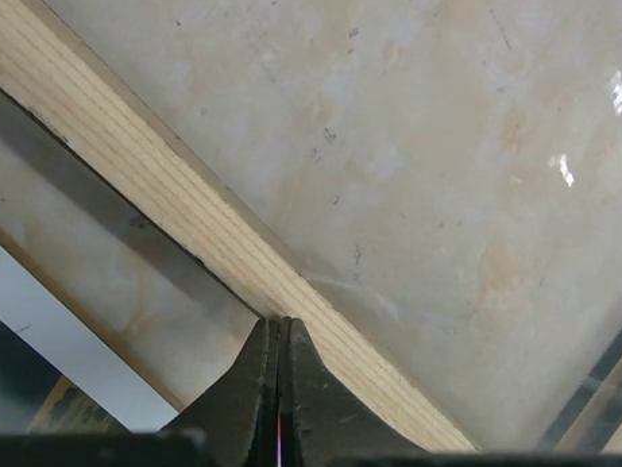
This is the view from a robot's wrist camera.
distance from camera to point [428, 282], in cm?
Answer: 19.9 centimeters
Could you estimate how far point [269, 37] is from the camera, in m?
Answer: 0.152 meters
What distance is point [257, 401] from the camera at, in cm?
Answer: 8.9 centimeters
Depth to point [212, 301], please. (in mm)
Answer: 159 millimeters
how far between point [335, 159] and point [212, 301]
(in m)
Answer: 0.054 meters
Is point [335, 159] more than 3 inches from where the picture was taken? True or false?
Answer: True
